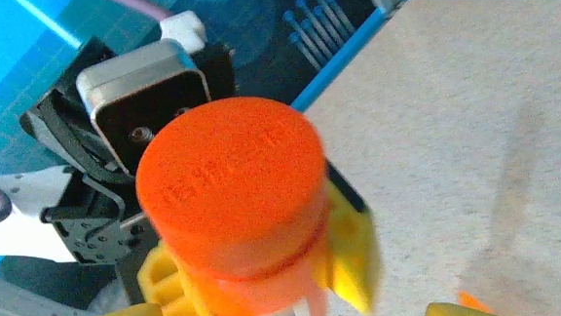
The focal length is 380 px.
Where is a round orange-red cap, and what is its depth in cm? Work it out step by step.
Location: (231, 177)
Edges: (161, 234), (316, 134)
Apparent span = √((316 − 161)² + (234 − 134)²) = 184 px
Actual span ≈ 4.7 cm
Depth = focal length × actual span ÷ apparent span = 380 × 4.7 ÷ 184 = 9.7 cm
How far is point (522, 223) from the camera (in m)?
0.377
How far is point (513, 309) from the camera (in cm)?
33.9
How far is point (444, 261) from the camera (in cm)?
40.5
